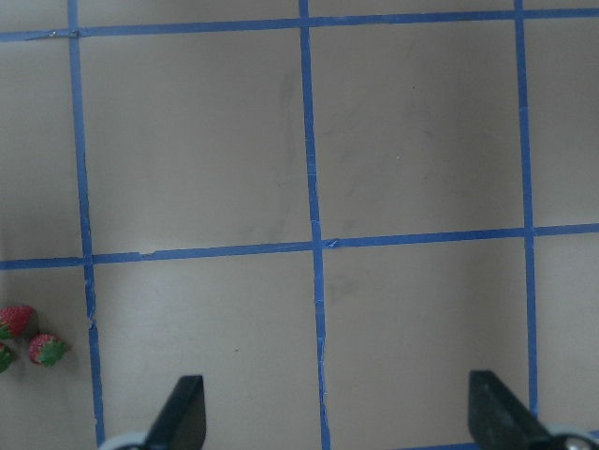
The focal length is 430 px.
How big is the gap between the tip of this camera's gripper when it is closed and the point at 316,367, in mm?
326

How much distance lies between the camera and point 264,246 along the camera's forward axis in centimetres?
46.5

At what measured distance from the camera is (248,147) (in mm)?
460

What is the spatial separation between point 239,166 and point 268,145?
0.124 feet

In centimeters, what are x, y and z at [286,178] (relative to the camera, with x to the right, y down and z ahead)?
(-1.5, -5.1, 46.3)

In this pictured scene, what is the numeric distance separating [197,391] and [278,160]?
0.35 meters

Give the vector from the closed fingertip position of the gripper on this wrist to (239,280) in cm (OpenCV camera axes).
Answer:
(-7.8, 0.0, 30.4)

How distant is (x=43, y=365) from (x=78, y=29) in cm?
34.4

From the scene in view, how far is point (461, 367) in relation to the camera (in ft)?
1.57

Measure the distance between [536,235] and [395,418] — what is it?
0.25 metres

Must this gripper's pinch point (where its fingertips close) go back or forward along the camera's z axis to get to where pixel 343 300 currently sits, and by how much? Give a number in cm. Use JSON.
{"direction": "forward", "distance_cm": 31.0}

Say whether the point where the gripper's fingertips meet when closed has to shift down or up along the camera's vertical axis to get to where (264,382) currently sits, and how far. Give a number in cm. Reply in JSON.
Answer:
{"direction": "down", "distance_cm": 11.0}

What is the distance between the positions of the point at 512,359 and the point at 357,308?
183mm

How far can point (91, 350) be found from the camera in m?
0.46

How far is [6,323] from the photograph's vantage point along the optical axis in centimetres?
43.3

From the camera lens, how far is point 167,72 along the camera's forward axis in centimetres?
45.3

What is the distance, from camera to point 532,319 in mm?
481

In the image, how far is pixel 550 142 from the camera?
0.47m

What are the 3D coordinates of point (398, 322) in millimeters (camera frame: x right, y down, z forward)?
(106, 105, 474)

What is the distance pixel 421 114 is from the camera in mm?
466

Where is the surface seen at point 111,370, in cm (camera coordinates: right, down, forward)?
(-20.1, 15.4, 46.2)

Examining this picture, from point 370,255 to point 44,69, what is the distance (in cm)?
39.2
